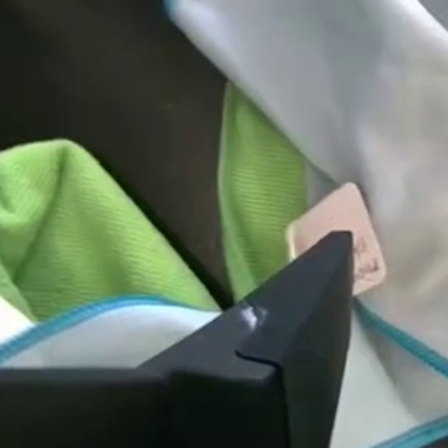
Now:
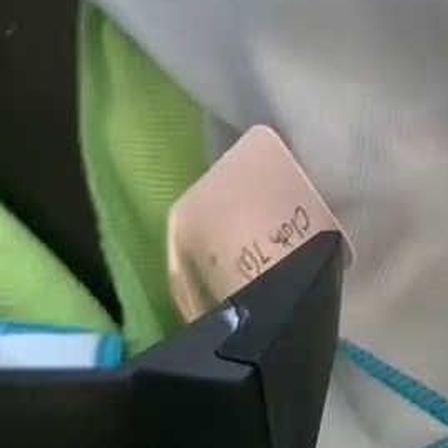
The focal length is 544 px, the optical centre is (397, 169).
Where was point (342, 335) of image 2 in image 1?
[387, 323]
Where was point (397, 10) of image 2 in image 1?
[441, 110]
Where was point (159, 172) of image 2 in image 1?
[267, 205]
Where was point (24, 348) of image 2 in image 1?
[174, 313]
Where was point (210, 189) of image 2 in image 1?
[313, 212]
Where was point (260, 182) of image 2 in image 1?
[347, 209]
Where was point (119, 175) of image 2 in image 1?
[240, 205]
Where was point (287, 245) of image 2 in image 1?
[361, 250]
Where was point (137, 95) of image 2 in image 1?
[260, 152]
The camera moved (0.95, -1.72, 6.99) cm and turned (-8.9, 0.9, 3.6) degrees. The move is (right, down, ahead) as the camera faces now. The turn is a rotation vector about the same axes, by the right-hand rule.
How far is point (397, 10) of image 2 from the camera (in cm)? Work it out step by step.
In image 1: (441, 110)
Lens distortion: small
With the camera's turn undone = (441, 110) rotated by (8.9, -0.9, -3.6) degrees = (427, 20)
Shift in x = 427 - 397 = 30 px
Pixels from centre = 427 - 397 = 30 px
Depth = (focal length · move right - pixels from centre · move ahead) / shift = (544 · 0.95 - 30 · 6.99) / 30 = (516.8 - 209.7) / 30 = 307.1 / 30 = 10.2 cm
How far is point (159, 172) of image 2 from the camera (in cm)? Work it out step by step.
In image 1: (267, 205)
Lens distortion: small
With the camera's turn undone = (267, 205) rotated by (8.9, -0.9, -3.6) degrees = (258, 129)
Shift in x = 258 - 159 = 99 px
Pixels from centre = 258 - 397 = -139 px
Depth = (focal length · move right - pixels from centre · move ahead) / shift = (544 · 0.95 - (-139) · 6.99) / 99 = (516.8 - (-971.61)) / 99 = 1488.41 / 99 = 15.0 cm
